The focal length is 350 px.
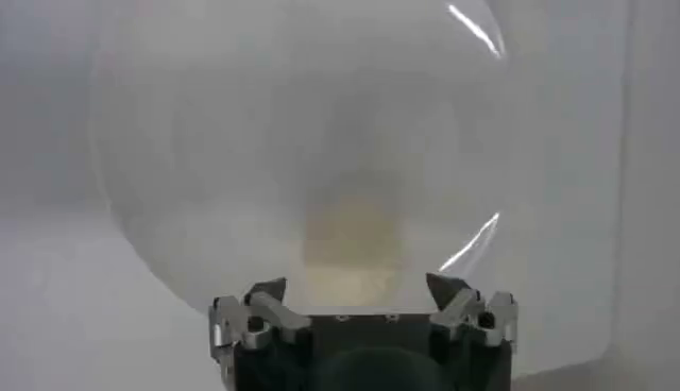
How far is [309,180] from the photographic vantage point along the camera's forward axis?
10.49 inches

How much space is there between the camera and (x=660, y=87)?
0.329m

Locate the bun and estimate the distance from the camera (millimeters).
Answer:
(356, 239), 278 millimeters

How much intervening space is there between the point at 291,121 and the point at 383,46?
0.304ft

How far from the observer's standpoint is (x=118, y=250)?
241 millimetres

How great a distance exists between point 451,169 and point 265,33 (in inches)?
7.10

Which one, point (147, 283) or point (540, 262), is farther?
point (540, 262)

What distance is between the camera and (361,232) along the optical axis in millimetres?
279

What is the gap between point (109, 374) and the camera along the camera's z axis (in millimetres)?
247

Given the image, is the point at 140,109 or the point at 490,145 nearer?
the point at 140,109

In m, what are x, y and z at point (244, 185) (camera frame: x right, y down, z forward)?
(-0.070, -0.011, 0.249)

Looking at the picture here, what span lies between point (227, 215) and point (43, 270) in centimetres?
12.7

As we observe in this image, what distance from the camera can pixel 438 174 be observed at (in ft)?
0.963

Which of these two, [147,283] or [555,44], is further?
[555,44]

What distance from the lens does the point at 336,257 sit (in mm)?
275

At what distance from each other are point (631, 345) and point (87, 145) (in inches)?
20.83

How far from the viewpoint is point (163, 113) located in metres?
0.229

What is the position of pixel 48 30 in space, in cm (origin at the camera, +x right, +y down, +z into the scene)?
(-18.9, -11.0, 22.1)
